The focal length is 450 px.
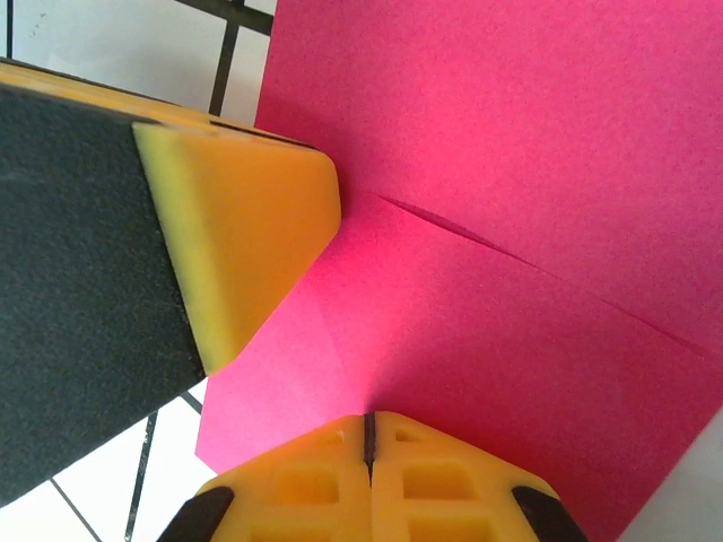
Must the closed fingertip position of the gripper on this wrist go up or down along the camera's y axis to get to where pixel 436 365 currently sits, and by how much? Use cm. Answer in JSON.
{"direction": "up", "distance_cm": 1.7}

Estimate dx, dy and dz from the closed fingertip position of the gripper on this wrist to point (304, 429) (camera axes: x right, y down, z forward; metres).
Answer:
(-0.016, 0.002, 0.014)

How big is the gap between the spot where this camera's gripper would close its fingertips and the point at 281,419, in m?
0.028

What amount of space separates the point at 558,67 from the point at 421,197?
29 mm

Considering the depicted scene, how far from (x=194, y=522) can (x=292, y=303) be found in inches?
2.04

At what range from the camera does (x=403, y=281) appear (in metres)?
0.085

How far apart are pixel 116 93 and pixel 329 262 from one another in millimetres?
48

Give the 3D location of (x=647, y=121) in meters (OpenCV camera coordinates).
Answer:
(0.040, -0.021, 0.061)

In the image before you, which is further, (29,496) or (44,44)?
(29,496)

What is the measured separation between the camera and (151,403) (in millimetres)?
60

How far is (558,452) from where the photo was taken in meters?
0.075

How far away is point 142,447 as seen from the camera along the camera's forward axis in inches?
5.84

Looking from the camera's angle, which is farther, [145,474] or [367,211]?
[145,474]

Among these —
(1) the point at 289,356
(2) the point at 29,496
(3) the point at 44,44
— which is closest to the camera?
(1) the point at 289,356

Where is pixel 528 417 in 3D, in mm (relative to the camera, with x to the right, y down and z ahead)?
(29, 25, 77)

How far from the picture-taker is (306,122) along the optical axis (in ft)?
0.298

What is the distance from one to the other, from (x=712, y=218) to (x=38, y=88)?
0.274ft

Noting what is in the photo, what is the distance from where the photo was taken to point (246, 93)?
98 millimetres

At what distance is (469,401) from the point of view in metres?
0.083

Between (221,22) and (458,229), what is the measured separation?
71mm

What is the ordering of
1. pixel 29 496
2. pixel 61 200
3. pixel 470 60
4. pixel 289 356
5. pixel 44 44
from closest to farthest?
pixel 61 200
pixel 470 60
pixel 289 356
pixel 44 44
pixel 29 496

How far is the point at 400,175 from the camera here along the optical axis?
82mm

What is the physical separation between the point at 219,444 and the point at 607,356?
10.3 centimetres

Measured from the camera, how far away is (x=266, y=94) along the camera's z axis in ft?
0.312

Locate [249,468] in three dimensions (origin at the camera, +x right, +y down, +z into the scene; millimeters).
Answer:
(-17, 30, 69)

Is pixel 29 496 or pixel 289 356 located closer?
pixel 289 356

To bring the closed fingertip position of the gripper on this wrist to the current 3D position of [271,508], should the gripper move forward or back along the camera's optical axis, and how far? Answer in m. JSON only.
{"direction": "back", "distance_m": 0.033}
